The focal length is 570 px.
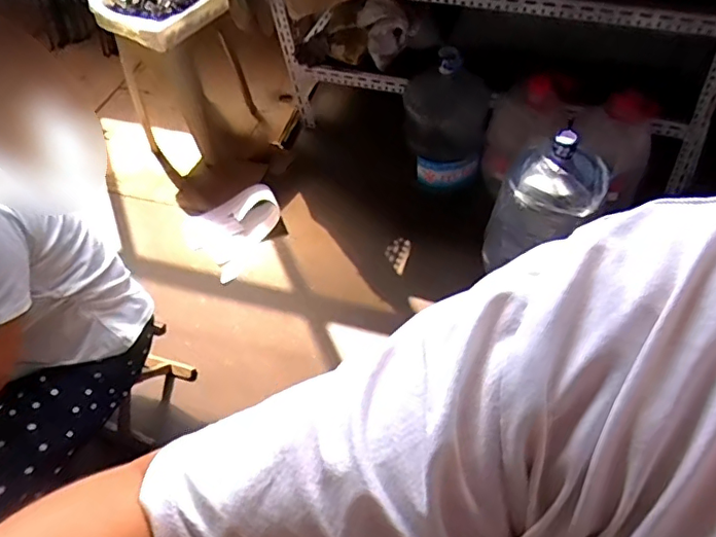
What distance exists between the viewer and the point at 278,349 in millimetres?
1580

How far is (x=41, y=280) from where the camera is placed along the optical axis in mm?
1040

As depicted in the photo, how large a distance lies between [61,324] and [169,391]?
20.47 inches

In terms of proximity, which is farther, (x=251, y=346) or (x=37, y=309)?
(x=251, y=346)

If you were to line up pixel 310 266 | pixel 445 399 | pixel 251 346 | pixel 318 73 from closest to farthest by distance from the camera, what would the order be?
pixel 445 399
pixel 251 346
pixel 310 266
pixel 318 73

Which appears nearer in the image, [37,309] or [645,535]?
[645,535]

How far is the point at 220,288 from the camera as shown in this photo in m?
1.785

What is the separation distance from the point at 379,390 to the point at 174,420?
1.475 m

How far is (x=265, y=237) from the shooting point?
1904 millimetres

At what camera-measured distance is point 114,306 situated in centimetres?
119.1

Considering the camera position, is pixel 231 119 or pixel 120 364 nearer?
pixel 120 364

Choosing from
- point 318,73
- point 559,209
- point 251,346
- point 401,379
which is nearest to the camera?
point 401,379

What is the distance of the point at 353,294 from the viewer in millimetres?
1686

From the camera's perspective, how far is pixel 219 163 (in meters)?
2.064

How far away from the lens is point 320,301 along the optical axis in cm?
169.1

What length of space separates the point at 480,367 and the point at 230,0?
1.929 m

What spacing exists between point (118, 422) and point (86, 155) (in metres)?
0.987

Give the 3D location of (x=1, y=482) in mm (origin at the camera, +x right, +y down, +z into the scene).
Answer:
(-601, 362, 981)

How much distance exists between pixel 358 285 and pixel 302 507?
1.523 m

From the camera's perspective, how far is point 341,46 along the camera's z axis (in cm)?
191.9

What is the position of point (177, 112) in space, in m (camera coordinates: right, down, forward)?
(-0.658, -0.569, 2.107)

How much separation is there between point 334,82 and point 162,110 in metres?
0.650

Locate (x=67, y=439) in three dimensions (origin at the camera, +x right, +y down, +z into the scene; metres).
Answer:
(-0.534, 0.315, 1.066)
